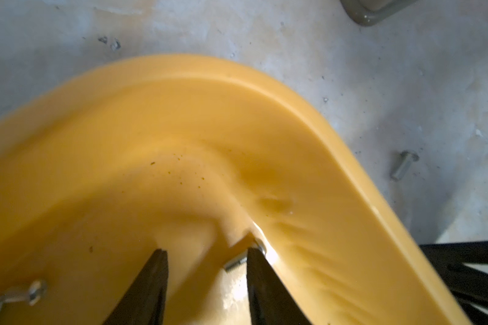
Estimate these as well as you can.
My fingers need to get to the tiny silvery metal screw at (409, 155). Left or right, up or down, forward or back, by how much each? Report lengths in cm.
=> Go 14.2 centimeters to the right, 1.2 centimeters up and 6.6 centimeters forward.
